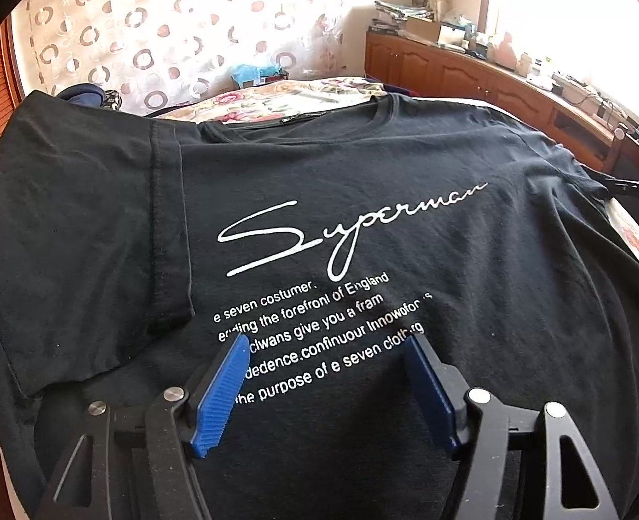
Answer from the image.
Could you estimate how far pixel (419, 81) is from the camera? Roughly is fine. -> It's 148 cm away.
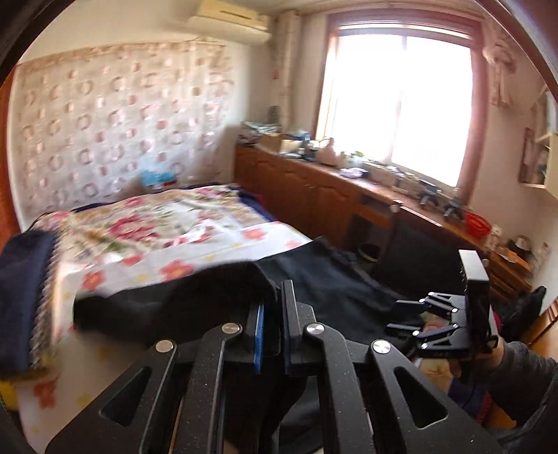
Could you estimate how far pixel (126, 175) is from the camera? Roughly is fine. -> It's 162 cm away.
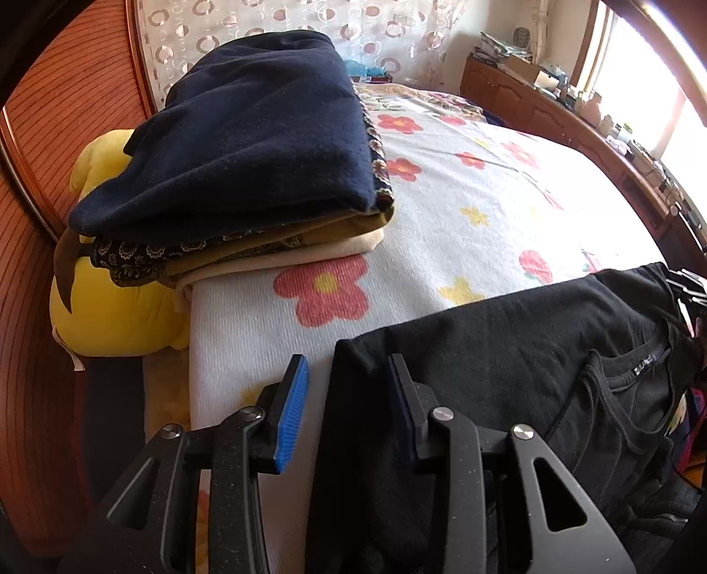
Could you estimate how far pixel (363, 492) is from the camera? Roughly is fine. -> It's 9 cm away.
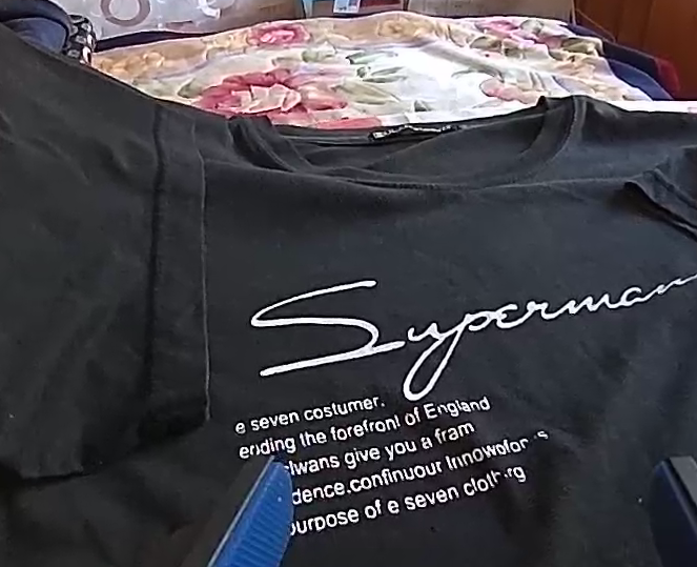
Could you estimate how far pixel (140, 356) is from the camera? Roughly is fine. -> It's 25 cm away.
